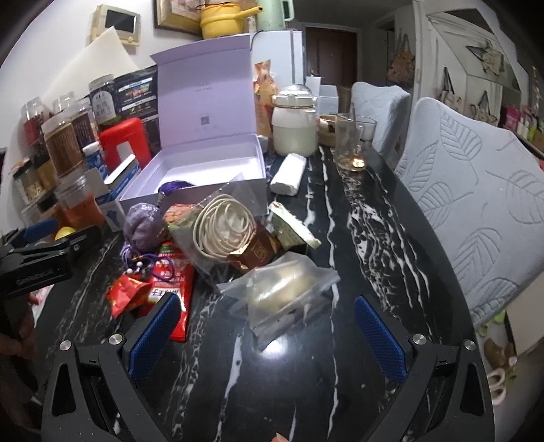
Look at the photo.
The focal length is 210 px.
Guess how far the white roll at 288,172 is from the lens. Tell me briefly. 34.8cm from the camera.
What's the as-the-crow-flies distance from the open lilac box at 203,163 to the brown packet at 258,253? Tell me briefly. approx 31.8cm
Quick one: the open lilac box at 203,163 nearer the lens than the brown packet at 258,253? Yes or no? No.
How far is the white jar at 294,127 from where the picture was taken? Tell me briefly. 38.1cm, roughly.
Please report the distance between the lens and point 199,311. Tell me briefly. 18.9cm.
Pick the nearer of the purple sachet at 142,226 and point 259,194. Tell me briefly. Should be the purple sachet at 142,226.
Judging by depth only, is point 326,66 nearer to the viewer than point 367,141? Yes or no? No.
